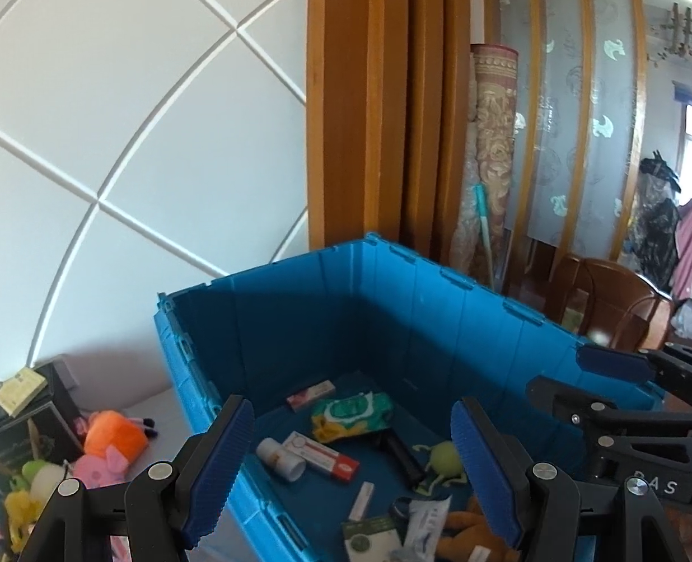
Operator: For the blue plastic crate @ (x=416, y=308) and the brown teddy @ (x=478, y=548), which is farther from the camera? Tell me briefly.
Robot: The blue plastic crate, it's more distant.
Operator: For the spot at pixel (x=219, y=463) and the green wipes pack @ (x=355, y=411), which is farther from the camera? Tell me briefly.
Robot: The green wipes pack @ (x=355, y=411), it's more distant.
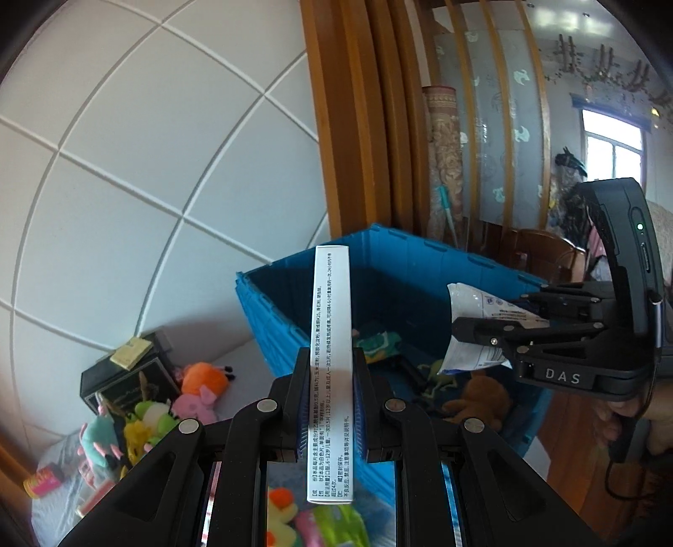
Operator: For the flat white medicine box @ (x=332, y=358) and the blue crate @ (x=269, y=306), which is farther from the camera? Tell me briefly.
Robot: The blue crate, it's more distant.
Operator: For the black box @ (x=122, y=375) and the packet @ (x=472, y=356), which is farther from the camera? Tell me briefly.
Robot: The black box, it's more distant.
